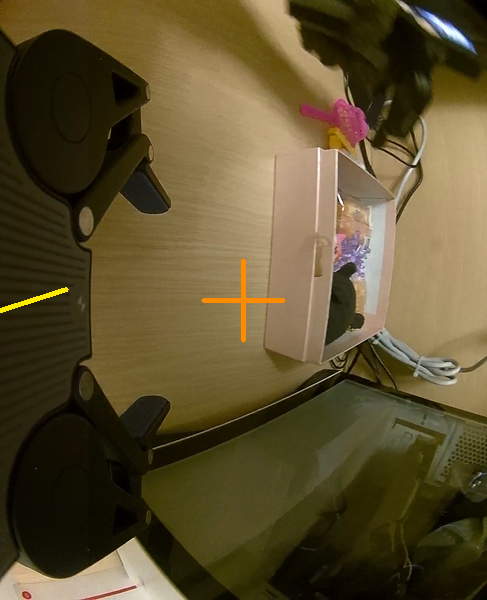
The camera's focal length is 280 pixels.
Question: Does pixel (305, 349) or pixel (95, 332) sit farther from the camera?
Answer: pixel (305, 349)

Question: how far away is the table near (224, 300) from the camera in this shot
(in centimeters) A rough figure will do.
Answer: 24 centimetres

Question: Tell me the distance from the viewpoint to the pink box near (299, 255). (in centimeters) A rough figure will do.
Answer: 25 centimetres

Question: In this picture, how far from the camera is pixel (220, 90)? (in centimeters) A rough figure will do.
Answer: 19 centimetres

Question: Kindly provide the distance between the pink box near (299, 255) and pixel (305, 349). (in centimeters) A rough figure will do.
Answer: 9 centimetres

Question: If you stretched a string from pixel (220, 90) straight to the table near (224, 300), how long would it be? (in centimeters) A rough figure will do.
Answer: 19 centimetres

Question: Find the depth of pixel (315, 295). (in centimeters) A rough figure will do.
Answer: 24 centimetres

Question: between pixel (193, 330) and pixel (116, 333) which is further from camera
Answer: pixel (193, 330)

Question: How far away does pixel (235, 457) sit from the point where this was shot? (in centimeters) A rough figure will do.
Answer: 20 centimetres

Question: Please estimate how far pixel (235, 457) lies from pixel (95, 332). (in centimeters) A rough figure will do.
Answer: 14 centimetres

